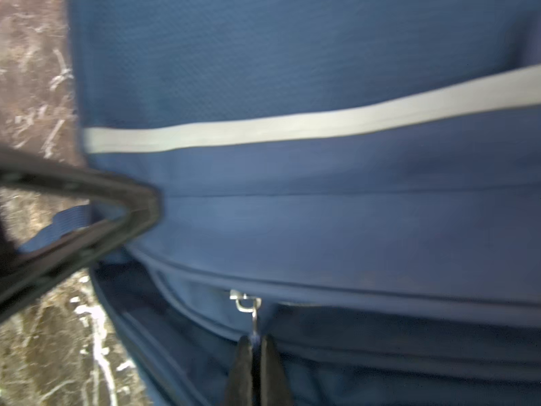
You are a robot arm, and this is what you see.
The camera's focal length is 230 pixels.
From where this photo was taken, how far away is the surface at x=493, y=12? 0.066 m
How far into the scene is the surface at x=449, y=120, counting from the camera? 0.066 m
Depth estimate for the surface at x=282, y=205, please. 0.076 m
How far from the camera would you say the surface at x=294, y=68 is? 0.076 m
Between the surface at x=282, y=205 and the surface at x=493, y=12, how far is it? 0.075 m
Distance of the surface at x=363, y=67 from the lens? 0.072 m
